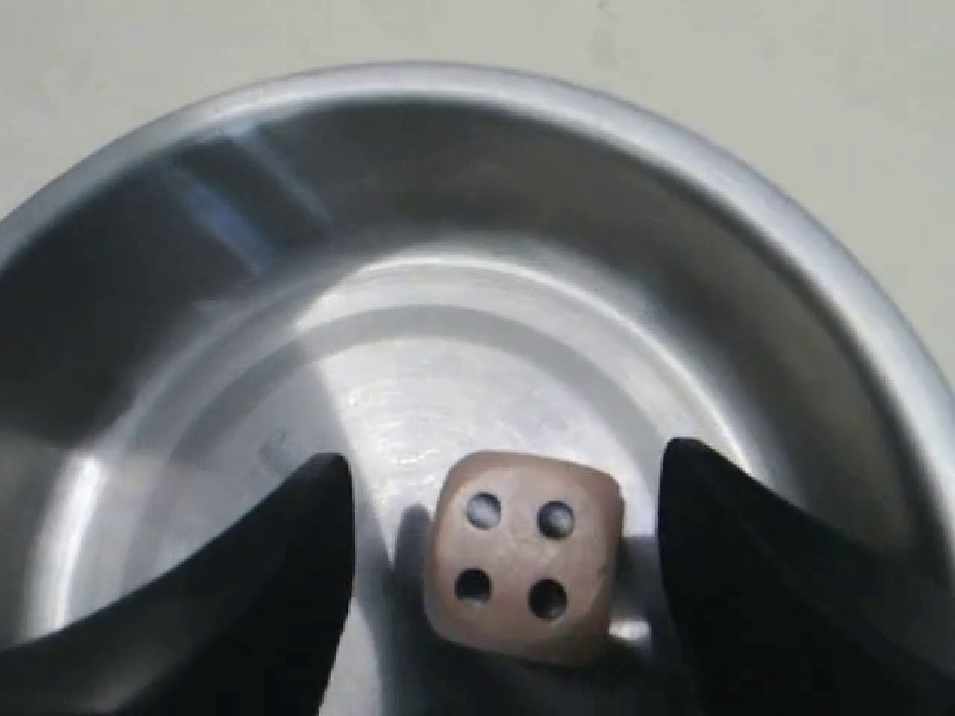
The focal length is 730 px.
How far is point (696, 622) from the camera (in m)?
0.10
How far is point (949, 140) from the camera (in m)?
0.16
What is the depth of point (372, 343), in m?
0.16
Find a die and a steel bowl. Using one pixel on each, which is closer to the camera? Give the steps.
Die: pixel (528, 525), depth ≈ 11.5 cm
Steel bowl: pixel (399, 267), depth ≈ 16.4 cm
Depths: 11.5 < 16.4
Closer: die
